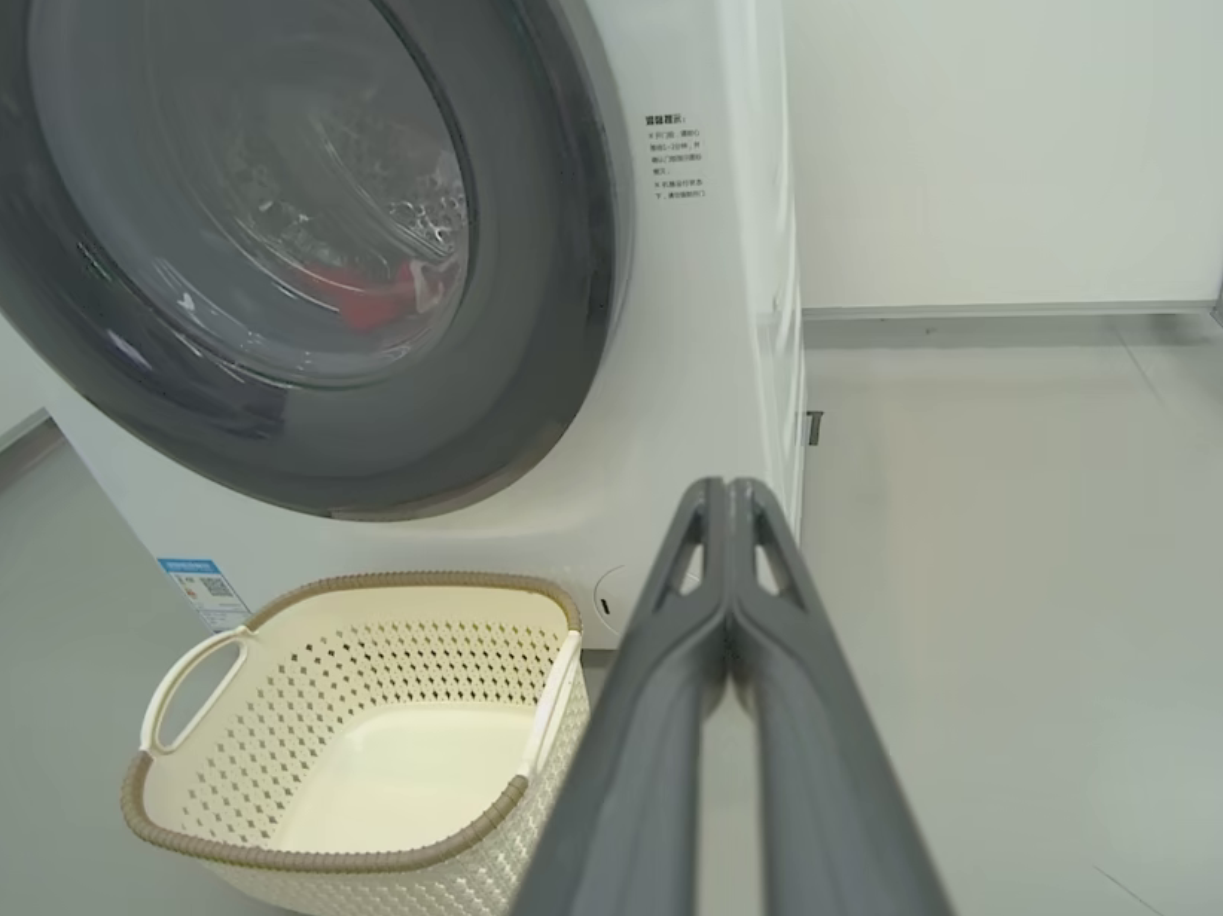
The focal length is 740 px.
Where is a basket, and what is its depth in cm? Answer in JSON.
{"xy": [359, 773], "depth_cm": 59.2}
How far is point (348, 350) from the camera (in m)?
0.525
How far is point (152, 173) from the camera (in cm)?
49.4
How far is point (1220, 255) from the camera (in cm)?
91.2
